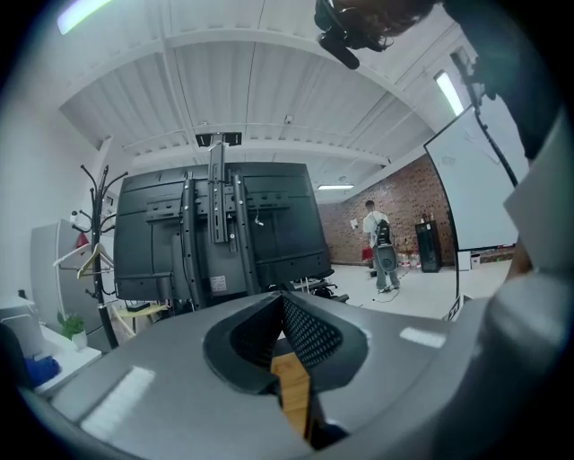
estimated 3D distance, the spot at (358, 250) to the spot at (396, 235)	1.17 m.
the spot at (358, 269) to the spot at (374, 121) straight line	3.28 m.
the spot at (374, 121) depth from viewpoint	1.53 m.
the spot at (358, 269) distance from viewpoint	3.22 m.
